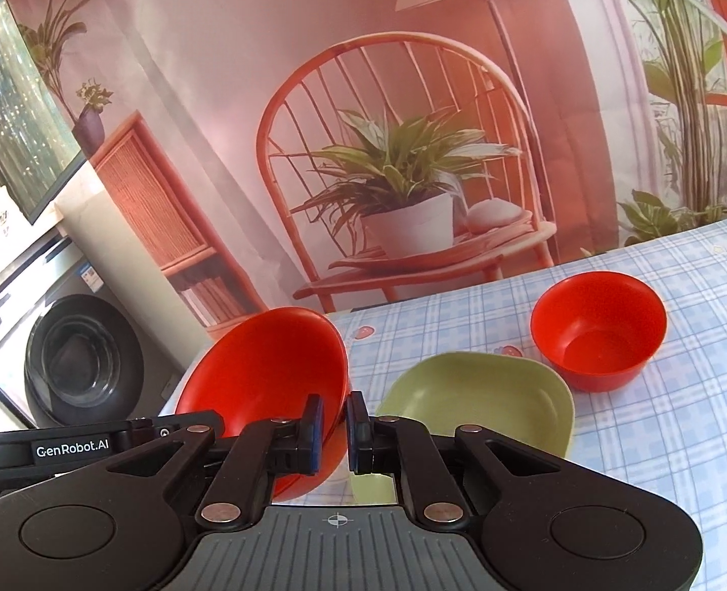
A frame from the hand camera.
Q1. Which one is closer up, the green plate or the point at (444, 136)? Answer in a sentence. Answer skip if you can't see it.
A1. That would be the green plate.

